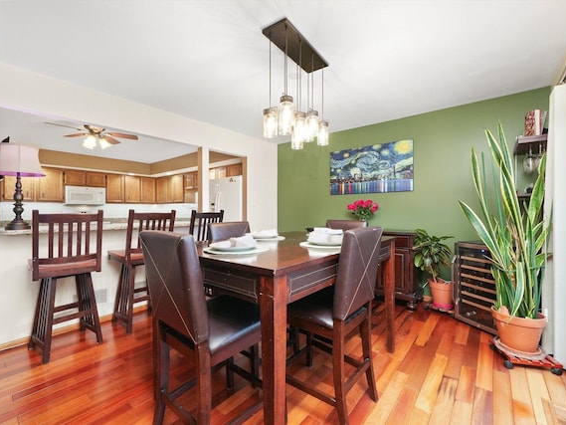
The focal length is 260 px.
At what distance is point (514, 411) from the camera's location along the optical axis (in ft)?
4.67

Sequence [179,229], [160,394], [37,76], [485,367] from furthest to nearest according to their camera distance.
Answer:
1. [179,229]
2. [37,76]
3. [485,367]
4. [160,394]

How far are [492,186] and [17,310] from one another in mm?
4512

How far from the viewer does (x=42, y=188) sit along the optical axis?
15.3ft

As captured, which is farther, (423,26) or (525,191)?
(525,191)

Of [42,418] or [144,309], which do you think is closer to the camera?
[42,418]

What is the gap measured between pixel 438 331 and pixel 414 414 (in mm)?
1168

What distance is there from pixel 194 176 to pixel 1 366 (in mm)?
4051

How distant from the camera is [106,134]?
11.2ft

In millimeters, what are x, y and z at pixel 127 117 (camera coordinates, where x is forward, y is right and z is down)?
(2759, -1646, -999)

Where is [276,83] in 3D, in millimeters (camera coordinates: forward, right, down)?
(2507, -71, -1227)

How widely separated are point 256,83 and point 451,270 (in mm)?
2883

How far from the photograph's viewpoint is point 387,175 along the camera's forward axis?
3.48 m

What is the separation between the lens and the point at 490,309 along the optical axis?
84.2 inches

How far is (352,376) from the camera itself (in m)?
1.36

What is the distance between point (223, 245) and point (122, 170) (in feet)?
17.8

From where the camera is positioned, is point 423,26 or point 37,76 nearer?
point 423,26

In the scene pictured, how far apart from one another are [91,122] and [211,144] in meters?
1.42

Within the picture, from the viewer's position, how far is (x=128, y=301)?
7.61 feet

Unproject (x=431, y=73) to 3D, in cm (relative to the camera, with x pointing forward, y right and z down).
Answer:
(233, 129, -121)

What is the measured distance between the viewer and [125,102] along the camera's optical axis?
274 centimetres

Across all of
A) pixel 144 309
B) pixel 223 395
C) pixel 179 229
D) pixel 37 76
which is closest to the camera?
pixel 223 395

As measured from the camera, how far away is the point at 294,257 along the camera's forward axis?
4.20 feet
